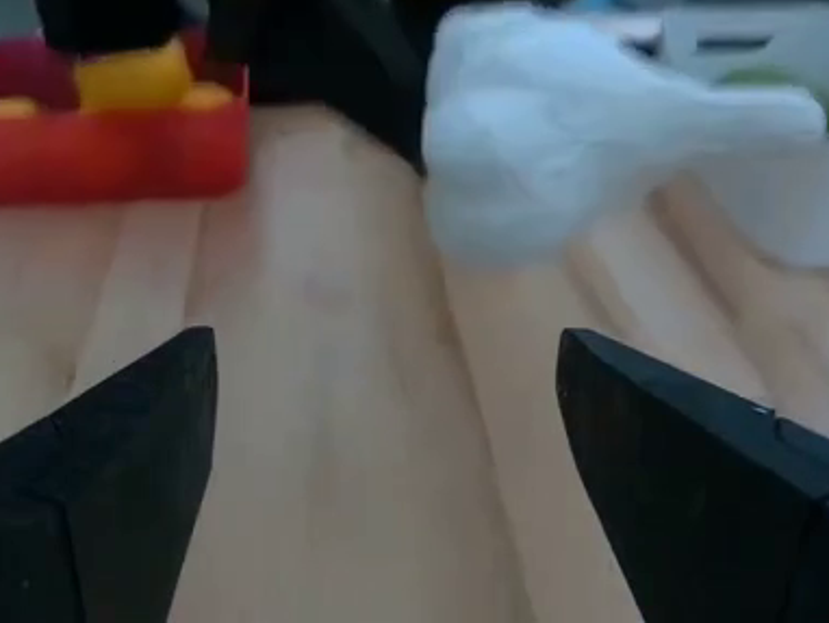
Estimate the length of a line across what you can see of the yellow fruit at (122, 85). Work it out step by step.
Actual span ≈ 6.6 cm
Opposite edges: (78, 96), (190, 69)
Apparent span = sqrt((190 - 78)^2 + (96 - 69)^2) = 115 px
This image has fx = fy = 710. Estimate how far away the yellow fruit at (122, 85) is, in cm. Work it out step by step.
Depth = focal length * actual span / apparent span = 710 * 6.6 / 115 = 40.7 cm
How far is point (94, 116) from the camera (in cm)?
40.8
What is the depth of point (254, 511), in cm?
27.3
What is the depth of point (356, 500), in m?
0.277
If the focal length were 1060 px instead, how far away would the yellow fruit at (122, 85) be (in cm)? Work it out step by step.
Depth = focal length * actual span / apparent span = 1060 * 6.6 / 115 = 60.8 cm
